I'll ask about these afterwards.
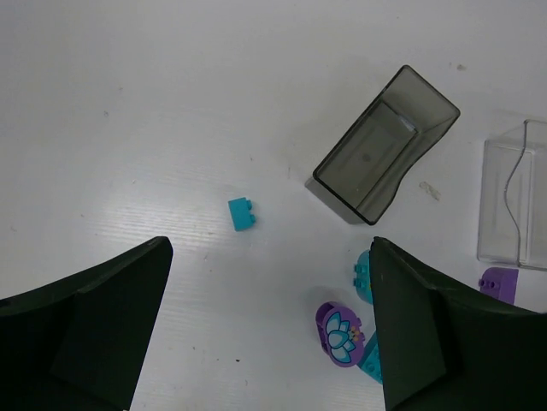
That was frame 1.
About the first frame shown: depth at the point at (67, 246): 0.356 meters
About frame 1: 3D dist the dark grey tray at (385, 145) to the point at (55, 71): 0.388 meters
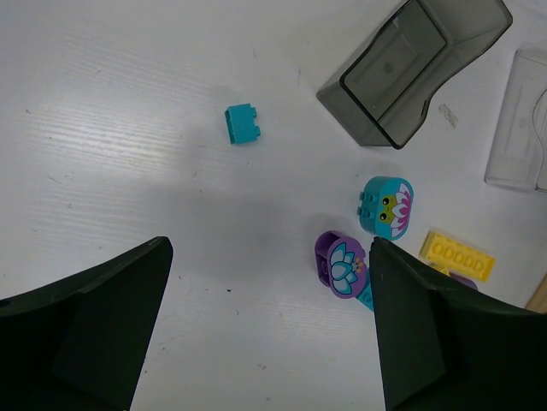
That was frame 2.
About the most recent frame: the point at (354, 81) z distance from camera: 0.331 meters
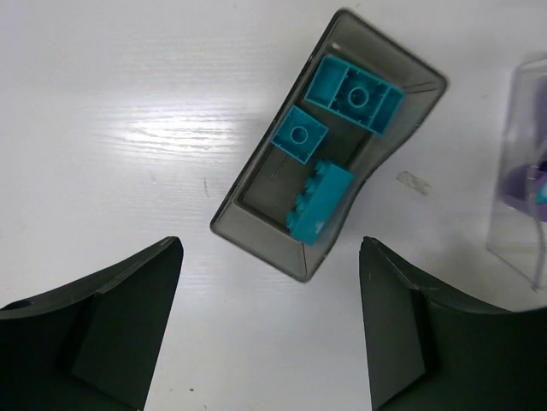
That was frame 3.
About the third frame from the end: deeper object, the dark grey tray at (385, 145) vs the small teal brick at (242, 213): The dark grey tray
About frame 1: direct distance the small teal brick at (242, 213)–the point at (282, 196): 0.058 meters
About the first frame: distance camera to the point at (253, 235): 0.379 meters
